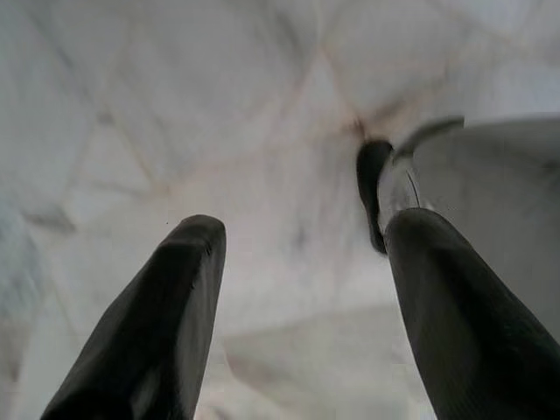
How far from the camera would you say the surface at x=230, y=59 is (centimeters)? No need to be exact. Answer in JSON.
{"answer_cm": 59}
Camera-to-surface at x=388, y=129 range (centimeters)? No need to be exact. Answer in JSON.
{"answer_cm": 58}
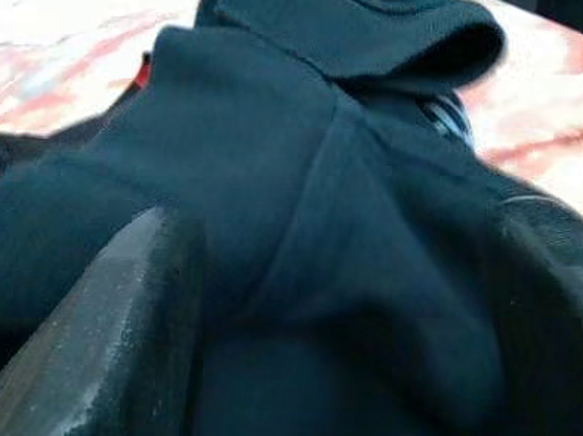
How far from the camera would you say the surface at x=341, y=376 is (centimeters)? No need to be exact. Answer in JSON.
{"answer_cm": 12}
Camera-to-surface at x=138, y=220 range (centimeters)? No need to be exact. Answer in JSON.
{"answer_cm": 9}
